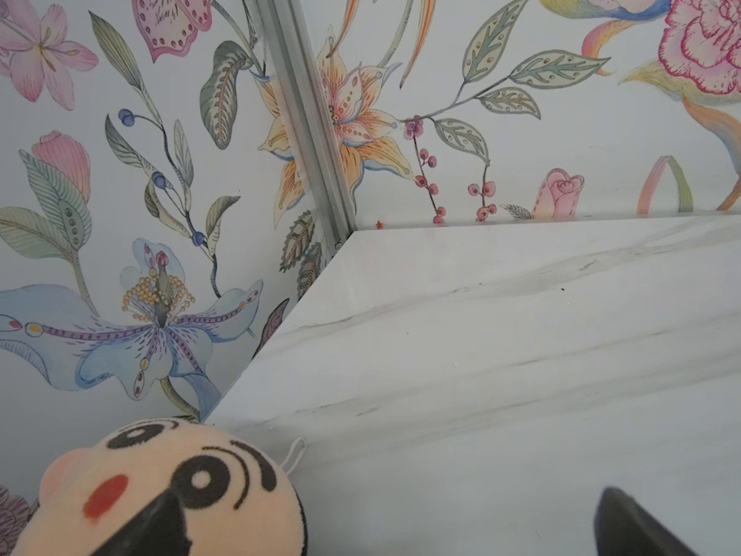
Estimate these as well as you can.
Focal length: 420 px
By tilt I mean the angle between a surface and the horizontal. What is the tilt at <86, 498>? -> Approx. 5 degrees.
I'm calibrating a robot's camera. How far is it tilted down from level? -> Approx. 29 degrees.
